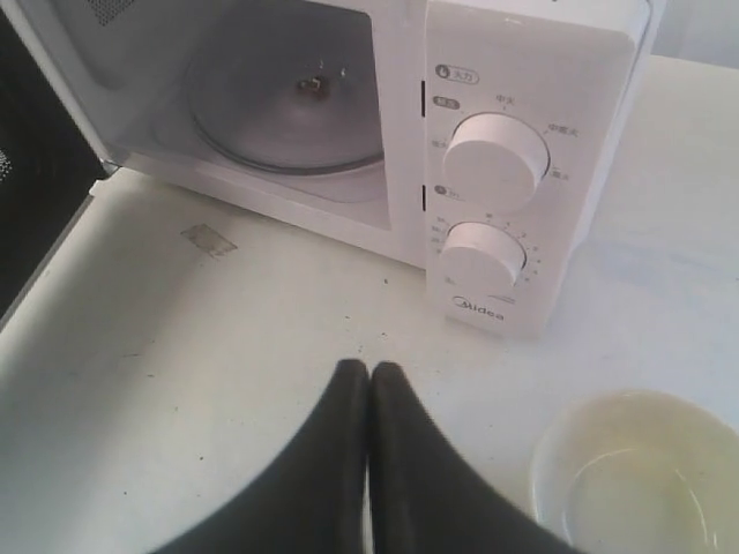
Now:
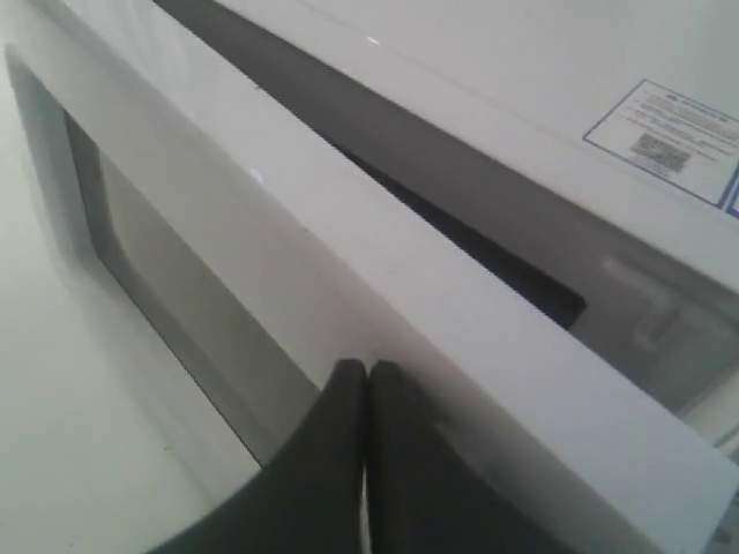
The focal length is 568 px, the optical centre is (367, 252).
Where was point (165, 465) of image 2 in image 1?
[207, 284]
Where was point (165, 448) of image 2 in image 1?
[204, 275]
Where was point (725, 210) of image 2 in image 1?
out of view
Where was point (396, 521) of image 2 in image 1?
on the gripper
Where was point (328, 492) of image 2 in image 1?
on the gripper
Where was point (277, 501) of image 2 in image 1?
on the gripper
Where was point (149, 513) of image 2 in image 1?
[206, 312]
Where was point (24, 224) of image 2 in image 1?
hidden
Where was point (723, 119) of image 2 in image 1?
out of view
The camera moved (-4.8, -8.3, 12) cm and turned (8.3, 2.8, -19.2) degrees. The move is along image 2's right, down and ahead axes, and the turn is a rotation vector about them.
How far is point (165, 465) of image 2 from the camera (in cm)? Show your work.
Same point in image 1: (207, 284)
Lens distortion: small
With the camera's turn undone = (207, 284) rotated by (-8.3, -2.8, 19.2) degrees = (159, 306)
Parallax in y = 306 − 465 = -159 px
Pixels from centre = 306 − 252 = 54 px
Depth = (focal length × move down − pixels from centre × move ahead) / parallax = (568 × (-8.3) − 54 × 12) / (-159) = (-4714.4 − 648) / (-159) = -5362.4 / (-159) = 33.7 cm
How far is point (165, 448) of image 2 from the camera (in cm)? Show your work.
Same point in image 1: (204, 275)
Lens distortion: small
With the camera's turn undone = (204, 275) rotated by (-8.3, -2.8, 19.2) degrees = (160, 296)
Parallax in y = 296 − 448 = -152 px
Pixels from centre = 296 − 252 = 44 px
Depth = (focal length × move down − pixels from centre × move ahead) / parallax = (568 × (-8.3) − 44 × 12) / (-152) = (-4714.4 − 528) / (-152) = -5242.4 / (-152) = 34.5 cm
